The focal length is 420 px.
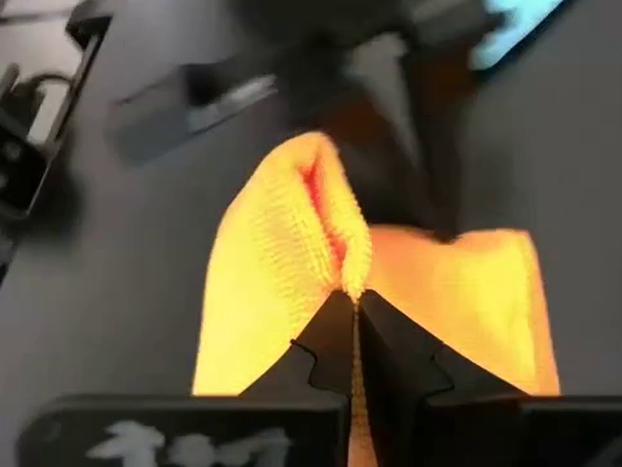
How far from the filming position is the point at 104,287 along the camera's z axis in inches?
7.83

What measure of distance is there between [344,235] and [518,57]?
0.169 m

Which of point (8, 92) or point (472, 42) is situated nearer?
point (472, 42)

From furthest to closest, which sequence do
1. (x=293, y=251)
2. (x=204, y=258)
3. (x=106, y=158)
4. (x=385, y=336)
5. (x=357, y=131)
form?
(x=106, y=158), (x=204, y=258), (x=357, y=131), (x=293, y=251), (x=385, y=336)

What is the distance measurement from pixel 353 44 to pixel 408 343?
0.335 ft

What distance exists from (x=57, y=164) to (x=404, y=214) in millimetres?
197

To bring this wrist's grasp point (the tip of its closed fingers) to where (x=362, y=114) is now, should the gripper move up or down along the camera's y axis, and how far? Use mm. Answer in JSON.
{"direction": "up", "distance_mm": 59}

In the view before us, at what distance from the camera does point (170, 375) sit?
0.175 meters

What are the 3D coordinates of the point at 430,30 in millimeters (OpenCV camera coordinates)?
(36, -62, 127)

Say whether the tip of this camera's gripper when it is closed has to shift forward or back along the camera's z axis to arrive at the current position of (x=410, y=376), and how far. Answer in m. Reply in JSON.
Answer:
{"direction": "back", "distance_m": 0.045}

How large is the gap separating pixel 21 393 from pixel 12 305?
4.5cm

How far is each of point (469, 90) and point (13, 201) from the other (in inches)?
9.43

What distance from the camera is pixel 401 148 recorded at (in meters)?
0.148

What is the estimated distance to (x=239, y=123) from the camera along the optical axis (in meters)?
0.229

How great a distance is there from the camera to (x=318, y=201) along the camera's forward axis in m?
0.118

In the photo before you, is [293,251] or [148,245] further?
[148,245]

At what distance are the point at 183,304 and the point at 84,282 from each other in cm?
5.5

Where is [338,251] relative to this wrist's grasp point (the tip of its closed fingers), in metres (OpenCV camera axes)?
(-0.003, -0.014, 0.004)

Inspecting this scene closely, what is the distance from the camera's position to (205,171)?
21.8cm

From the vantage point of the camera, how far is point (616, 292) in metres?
0.159

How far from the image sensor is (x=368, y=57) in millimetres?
135

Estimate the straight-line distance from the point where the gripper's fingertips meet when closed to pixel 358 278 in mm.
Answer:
8

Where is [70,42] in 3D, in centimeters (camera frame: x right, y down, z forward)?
(-16.9, -13.4, 29.2)

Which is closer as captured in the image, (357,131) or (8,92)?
(357,131)

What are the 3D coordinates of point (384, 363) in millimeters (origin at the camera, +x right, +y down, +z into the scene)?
(13, 23, 75)

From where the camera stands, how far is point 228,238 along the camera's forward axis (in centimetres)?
12.5

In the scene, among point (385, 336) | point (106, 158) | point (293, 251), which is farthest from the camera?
point (106, 158)
